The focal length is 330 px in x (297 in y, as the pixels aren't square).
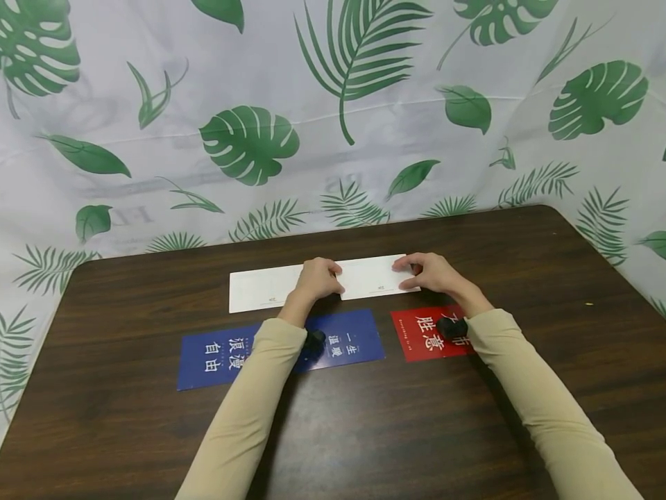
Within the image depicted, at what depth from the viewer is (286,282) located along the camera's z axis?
603mm

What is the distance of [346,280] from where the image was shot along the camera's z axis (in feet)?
2.01

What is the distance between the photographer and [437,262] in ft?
1.81

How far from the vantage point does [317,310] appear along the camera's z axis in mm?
569

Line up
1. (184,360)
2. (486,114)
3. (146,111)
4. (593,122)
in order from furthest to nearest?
(593,122), (486,114), (184,360), (146,111)

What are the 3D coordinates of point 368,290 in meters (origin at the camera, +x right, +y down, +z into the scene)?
(0.063, 0.080, 0.598)

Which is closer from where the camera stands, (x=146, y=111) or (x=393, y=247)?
(x=146, y=111)

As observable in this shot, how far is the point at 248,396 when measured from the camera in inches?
14.42

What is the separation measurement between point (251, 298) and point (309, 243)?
183 mm

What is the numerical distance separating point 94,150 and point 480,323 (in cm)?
61.7

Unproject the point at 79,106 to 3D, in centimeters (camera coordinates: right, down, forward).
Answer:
(-33.7, -21.2, 42.6)

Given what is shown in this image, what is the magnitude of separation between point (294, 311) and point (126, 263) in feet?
1.31

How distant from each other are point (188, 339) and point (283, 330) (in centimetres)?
20.3

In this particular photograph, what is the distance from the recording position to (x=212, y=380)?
48.4 cm

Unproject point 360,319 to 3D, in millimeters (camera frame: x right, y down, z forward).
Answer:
(47, 130, 560)

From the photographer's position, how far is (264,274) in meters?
0.61

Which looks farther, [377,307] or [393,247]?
[393,247]

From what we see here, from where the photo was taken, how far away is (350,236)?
2.319 feet

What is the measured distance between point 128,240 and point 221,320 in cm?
26.7

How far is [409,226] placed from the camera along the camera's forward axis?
0.73 metres

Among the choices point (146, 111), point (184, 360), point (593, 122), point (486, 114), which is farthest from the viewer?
point (593, 122)

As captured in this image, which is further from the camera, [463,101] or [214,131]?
[463,101]

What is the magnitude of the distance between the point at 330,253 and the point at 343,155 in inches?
8.29
